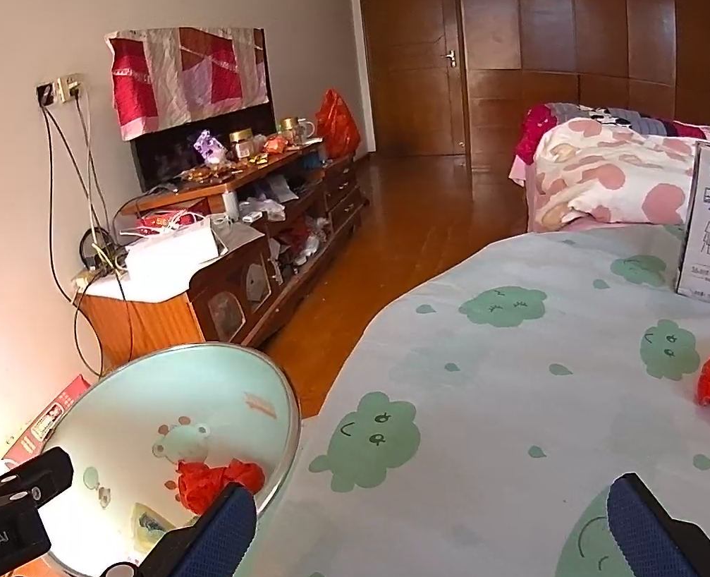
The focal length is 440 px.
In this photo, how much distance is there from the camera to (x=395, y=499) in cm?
17.4

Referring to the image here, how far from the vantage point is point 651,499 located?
0.071 metres

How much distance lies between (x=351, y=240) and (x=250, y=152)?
0.797 m

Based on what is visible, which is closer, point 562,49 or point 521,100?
point 562,49

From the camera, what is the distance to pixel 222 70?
5.113 ft

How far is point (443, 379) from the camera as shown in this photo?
0.240 m

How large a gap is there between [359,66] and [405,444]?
4.153m

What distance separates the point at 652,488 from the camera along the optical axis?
15.1 centimetres

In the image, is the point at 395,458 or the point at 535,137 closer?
the point at 395,458

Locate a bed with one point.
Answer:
(679, 151)

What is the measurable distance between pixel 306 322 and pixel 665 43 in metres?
3.222

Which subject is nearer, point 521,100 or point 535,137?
point 535,137

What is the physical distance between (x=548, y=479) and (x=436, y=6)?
13.257 feet

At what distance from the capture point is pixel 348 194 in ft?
7.265

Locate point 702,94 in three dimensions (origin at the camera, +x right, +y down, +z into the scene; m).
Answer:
(2.531, -1.668, 2.330)

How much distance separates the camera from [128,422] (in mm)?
344

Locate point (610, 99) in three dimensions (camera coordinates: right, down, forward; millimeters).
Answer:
(1819, -1522, 2670)

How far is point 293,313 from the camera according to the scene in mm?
1614
